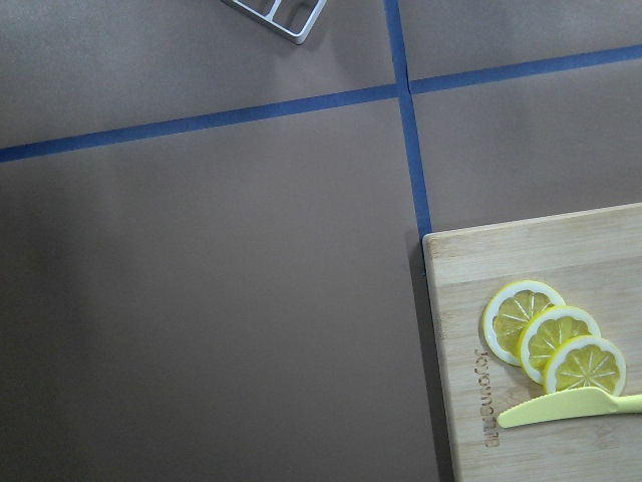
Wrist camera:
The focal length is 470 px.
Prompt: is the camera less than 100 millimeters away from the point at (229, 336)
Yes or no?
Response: No

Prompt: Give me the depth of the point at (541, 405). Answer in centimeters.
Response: Around 31.8 centimeters

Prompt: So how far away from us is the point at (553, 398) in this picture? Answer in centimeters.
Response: Around 31.6 centimeters

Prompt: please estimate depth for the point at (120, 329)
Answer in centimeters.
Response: Around 34.1 centimeters

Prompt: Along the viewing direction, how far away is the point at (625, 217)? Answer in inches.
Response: Around 12.6 inches

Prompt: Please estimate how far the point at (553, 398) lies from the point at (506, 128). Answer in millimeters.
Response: Around 190 millimeters

